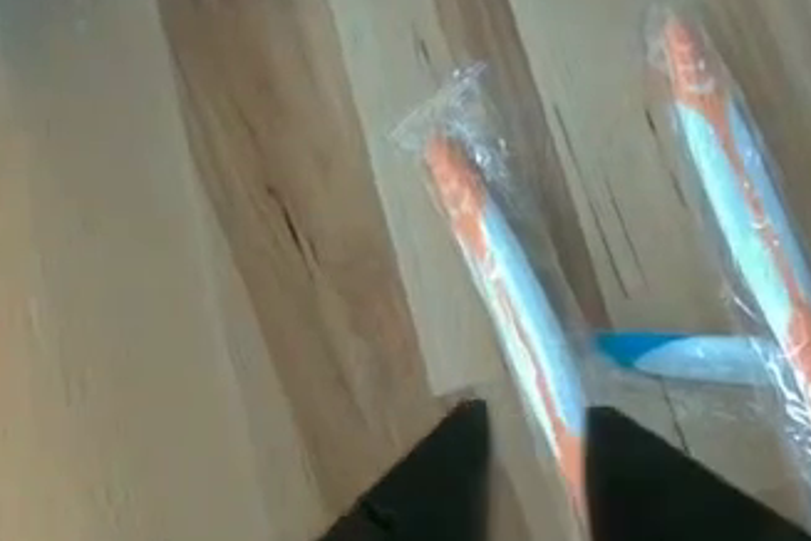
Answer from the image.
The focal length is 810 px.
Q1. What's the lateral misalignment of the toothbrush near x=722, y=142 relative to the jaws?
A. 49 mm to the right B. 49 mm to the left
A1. A.

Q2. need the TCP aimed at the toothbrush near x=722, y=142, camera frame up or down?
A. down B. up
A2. B.

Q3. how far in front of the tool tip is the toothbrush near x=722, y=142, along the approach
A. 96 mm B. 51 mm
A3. A.

